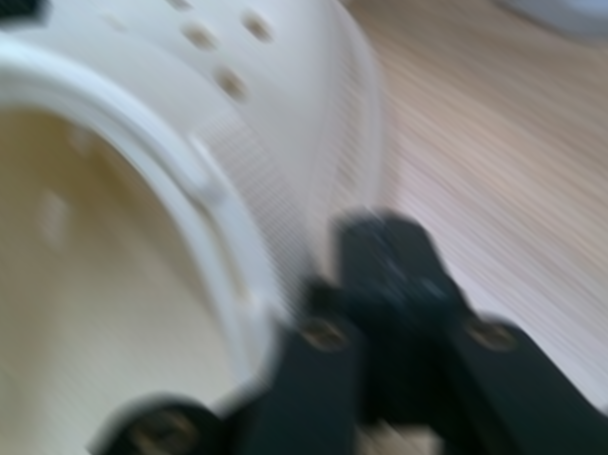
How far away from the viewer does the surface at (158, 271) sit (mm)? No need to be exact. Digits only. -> 179
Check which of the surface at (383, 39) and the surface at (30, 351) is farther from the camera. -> surface at (383, 39)
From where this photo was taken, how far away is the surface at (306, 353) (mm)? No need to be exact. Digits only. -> 68
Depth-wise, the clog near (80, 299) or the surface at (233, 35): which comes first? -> surface at (233, 35)
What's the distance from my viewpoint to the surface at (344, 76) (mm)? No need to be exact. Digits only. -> 148
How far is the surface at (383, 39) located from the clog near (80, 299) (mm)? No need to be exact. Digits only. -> 149
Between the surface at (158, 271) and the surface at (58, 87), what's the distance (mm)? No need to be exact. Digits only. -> 107
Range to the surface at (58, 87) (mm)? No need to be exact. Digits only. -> 79
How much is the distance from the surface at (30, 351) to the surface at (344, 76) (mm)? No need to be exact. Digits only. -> 130
